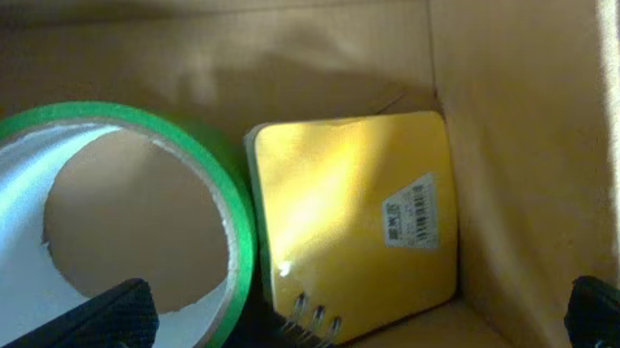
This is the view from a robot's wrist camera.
L/R offset to the tape roll - Left: 0.107 m
fingertips to the tape roll along approach axis - 0.040 m
